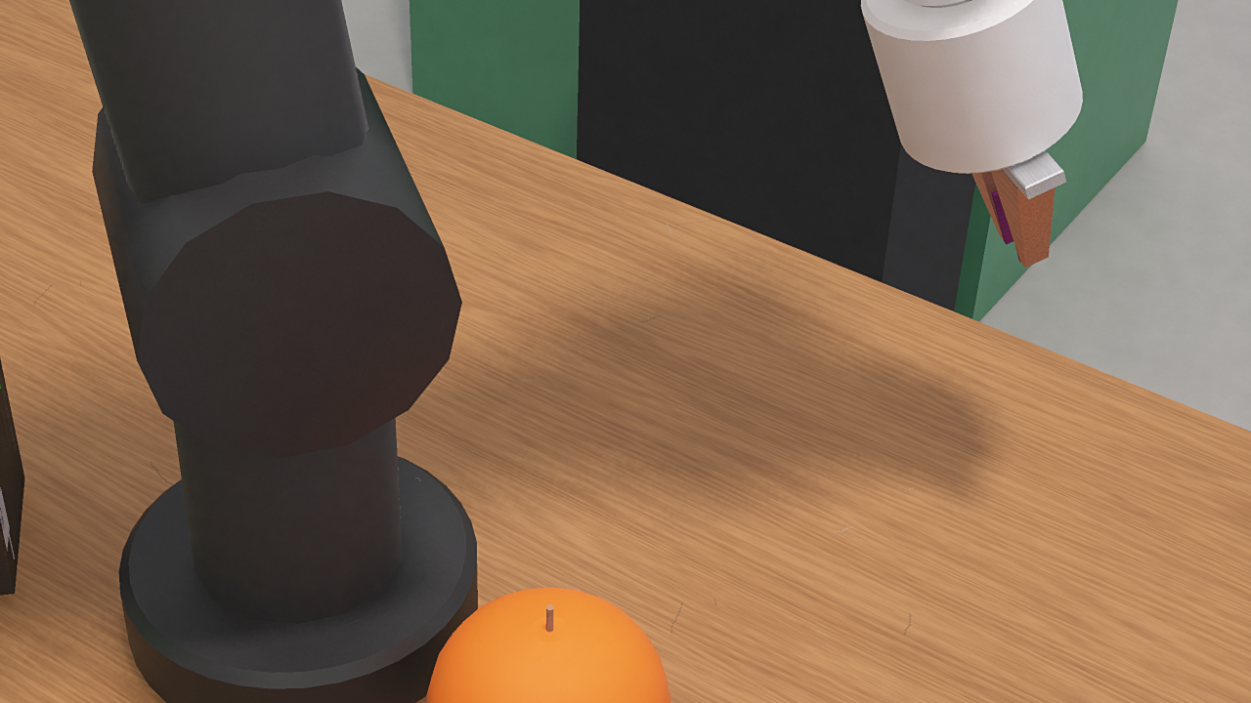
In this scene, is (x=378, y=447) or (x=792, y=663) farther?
(x=792, y=663)

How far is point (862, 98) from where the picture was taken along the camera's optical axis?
6.756 ft

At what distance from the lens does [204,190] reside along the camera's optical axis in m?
0.594

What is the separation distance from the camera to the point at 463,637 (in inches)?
26.19

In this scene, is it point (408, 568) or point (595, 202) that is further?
point (595, 202)

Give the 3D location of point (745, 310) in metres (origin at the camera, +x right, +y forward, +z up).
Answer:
(0.056, 0.926, 0.019)

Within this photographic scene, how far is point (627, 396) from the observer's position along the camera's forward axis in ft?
2.866

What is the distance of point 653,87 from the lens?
2.219 meters

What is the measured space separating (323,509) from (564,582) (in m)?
0.132

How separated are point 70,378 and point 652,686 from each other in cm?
34.4

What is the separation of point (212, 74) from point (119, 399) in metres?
0.324

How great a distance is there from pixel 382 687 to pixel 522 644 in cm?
8.0

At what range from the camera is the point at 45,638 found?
2.458ft

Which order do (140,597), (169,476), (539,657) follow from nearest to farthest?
1. (539,657)
2. (140,597)
3. (169,476)

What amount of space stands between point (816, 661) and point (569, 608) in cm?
13.0

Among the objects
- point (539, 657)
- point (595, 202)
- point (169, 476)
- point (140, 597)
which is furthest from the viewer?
point (595, 202)

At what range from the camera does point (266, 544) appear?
68.8 cm

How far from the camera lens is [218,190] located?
0.591 metres

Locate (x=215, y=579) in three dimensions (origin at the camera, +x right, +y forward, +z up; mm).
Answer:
(-147, 711, -82)

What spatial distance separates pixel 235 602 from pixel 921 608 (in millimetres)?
264

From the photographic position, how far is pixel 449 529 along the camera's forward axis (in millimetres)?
752

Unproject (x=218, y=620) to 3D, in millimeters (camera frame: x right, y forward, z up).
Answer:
(-146, 711, -96)

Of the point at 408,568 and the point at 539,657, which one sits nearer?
the point at 539,657
